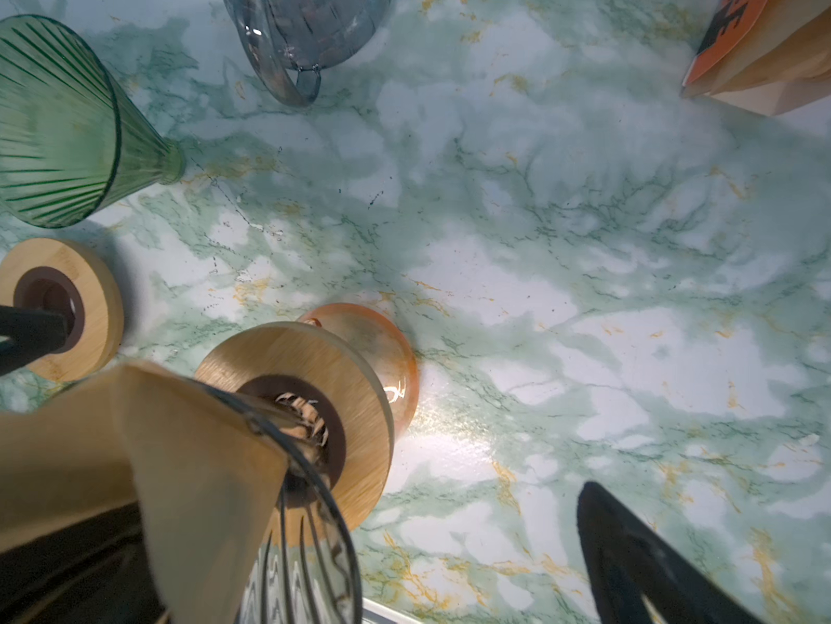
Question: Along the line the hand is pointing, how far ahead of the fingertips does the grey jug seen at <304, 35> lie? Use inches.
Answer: 6.8

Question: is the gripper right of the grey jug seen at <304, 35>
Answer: yes

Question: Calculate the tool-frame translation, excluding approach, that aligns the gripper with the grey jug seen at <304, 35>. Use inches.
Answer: 2.2 to the left and 4.9 up

